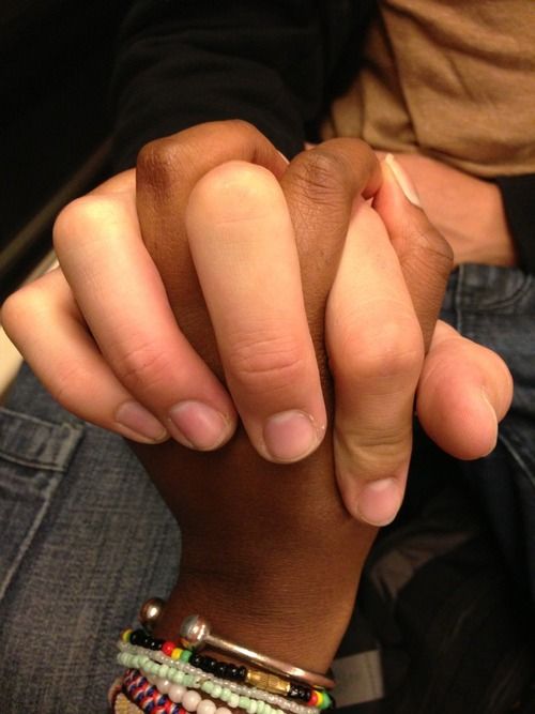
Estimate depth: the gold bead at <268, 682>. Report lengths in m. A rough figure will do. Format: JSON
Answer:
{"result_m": 0.28}
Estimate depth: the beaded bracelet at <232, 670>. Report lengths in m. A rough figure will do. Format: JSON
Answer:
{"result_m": 0.28}
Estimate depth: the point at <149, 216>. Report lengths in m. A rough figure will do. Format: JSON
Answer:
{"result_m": 0.26}
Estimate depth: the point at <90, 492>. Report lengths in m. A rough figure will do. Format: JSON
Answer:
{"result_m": 0.38}
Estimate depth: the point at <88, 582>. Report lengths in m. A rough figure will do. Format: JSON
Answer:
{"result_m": 0.36}
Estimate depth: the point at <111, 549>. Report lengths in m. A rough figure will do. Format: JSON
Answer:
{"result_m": 0.37}
